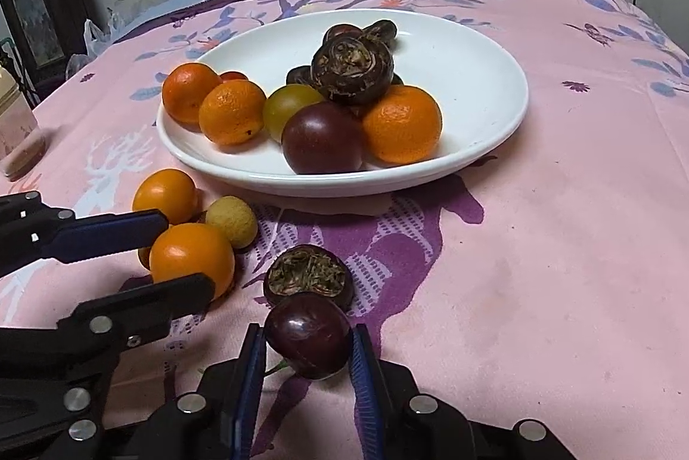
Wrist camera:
Does the white plate located at x=486, y=87 appear to the left or to the right of the dark plum in the frame?
1) right
2) left
=> 1
with the dark plum as reference, is the white plate located at x=486, y=87 up or down in the image
1) up
2) down
=> 1
Versus the dark plum, is the white plate located at x=486, y=87 closer or farther in camera depth?
1) closer
2) farther
=> 2
Does the dark plum span less than 5.6 cm in width?
1) Yes
2) No
=> 1
